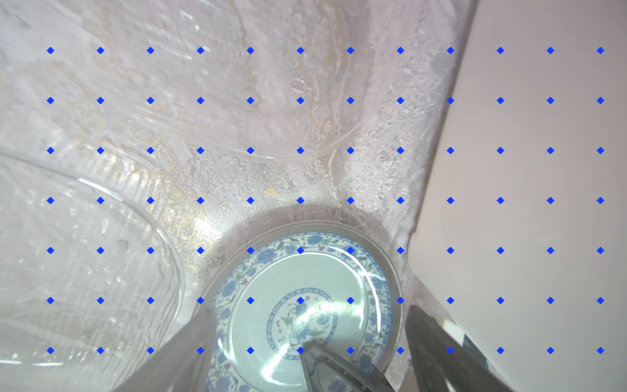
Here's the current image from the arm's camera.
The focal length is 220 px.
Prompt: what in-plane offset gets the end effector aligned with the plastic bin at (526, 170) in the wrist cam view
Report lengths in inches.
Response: Right by 4.1 inches, up by 2.0 inches

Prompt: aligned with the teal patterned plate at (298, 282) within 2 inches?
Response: Yes

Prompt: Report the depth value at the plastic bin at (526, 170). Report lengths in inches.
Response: 4.1 inches

